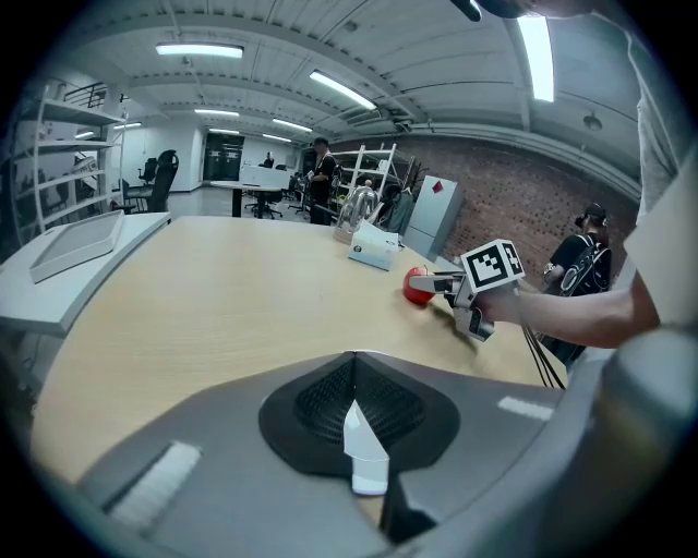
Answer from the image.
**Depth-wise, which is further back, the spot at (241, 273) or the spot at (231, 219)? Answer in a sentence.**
The spot at (231, 219) is more distant.

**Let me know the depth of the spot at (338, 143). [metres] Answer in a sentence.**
Its depth is about 4.49m.

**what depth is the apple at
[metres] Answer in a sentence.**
It's 0.34m away.

